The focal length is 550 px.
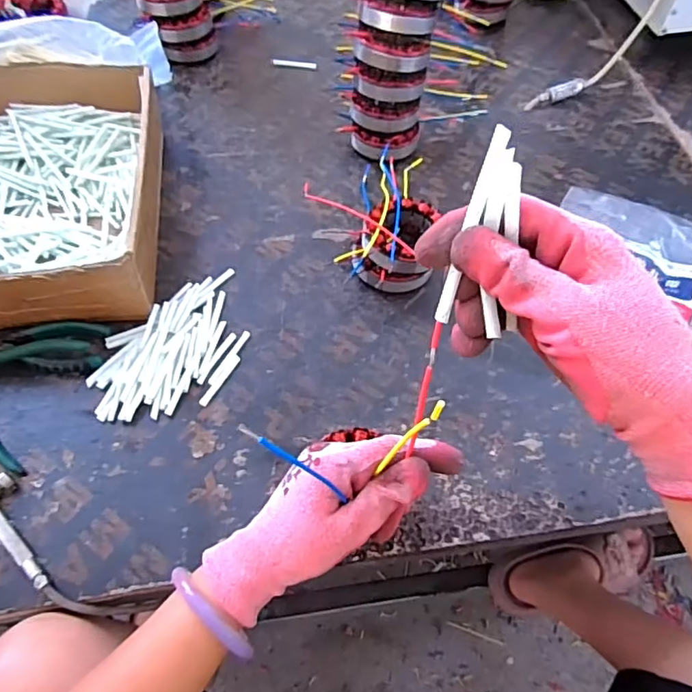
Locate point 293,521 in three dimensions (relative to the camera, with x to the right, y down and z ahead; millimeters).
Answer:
(-31, 101, 307)

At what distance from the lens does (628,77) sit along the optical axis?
2.678 ft

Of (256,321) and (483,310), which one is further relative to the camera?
(256,321)

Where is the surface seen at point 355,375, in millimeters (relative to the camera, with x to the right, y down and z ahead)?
(9, 29, 534)

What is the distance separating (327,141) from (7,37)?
38.2 cm

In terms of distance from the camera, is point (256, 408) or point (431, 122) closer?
point (256, 408)

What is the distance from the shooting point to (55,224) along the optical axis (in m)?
0.591

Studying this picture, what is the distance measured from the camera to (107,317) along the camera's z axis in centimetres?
52.9

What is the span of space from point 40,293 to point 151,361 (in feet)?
0.376

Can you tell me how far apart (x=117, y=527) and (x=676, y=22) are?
95.2cm

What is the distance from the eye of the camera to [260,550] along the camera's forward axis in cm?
31.0

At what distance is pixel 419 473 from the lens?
30.1 cm

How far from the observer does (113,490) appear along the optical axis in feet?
1.489

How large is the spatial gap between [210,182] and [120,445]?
0.344m

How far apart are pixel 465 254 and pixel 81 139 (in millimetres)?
586

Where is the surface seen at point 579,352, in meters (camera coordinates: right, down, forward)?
(0.092, 0.003, 0.219)

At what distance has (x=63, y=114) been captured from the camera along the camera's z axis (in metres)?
0.651

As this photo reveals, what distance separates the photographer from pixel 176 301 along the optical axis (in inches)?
21.66

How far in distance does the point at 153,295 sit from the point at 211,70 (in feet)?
1.347

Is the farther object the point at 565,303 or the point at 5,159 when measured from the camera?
the point at 5,159

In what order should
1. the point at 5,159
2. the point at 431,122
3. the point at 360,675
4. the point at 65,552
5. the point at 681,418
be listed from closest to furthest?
the point at 681,418 < the point at 65,552 < the point at 5,159 < the point at 431,122 < the point at 360,675

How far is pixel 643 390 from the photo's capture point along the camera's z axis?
0.699 ft

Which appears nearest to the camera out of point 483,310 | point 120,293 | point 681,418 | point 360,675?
point 681,418
